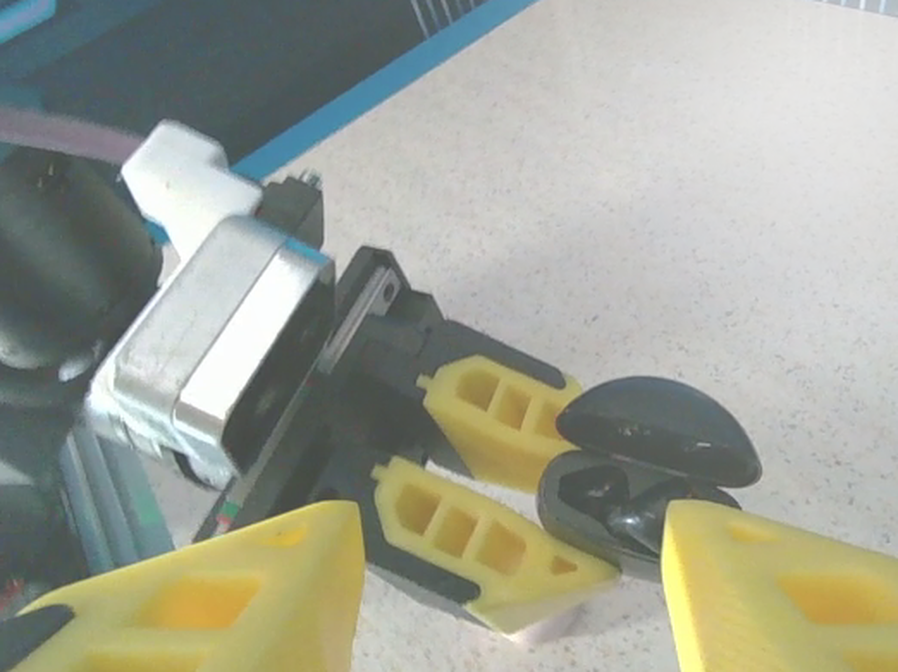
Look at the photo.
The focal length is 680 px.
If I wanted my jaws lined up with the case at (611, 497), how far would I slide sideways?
Looks like 2.3 centimetres right.
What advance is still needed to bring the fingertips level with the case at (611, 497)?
I'd say 4.6 centimetres.
